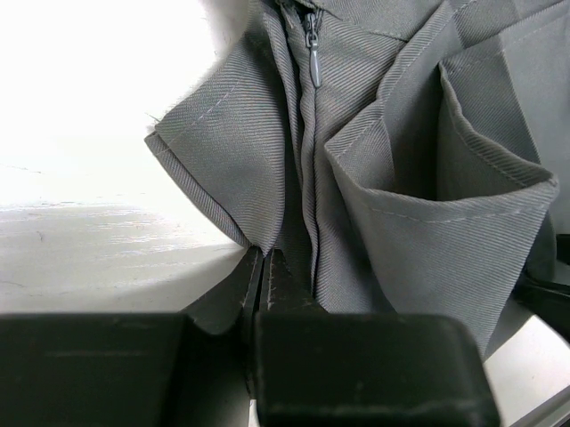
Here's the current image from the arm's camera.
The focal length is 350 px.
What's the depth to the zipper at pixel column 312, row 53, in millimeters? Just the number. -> 121
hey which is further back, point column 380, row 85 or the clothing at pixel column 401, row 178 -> clothing at pixel column 401, row 178
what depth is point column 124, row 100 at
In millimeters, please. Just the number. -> 114
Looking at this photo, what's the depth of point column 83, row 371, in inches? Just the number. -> 1.2
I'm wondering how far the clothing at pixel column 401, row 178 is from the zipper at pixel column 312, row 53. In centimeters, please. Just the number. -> 7.3
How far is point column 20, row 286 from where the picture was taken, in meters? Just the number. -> 0.108
